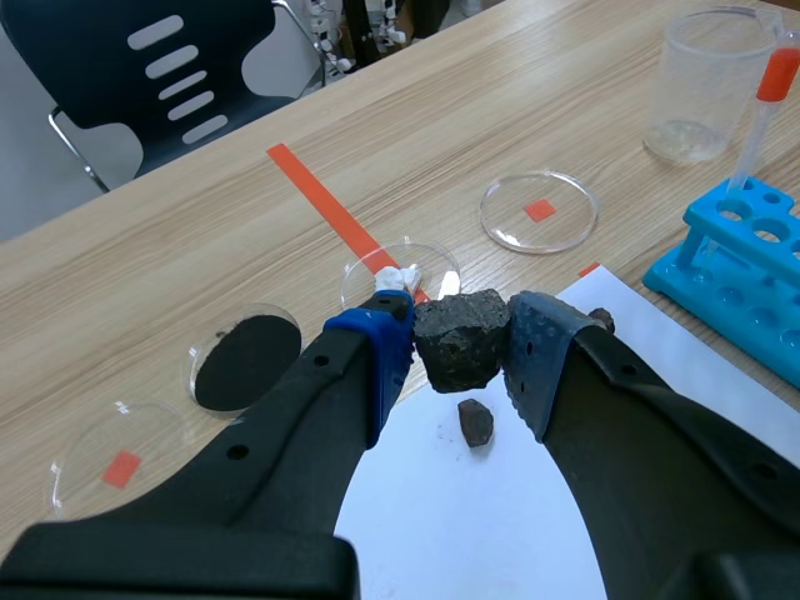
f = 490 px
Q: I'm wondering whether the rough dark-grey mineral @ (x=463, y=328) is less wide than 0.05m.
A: Yes.
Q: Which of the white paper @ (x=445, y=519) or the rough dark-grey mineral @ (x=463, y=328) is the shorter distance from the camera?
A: That would be the rough dark-grey mineral.
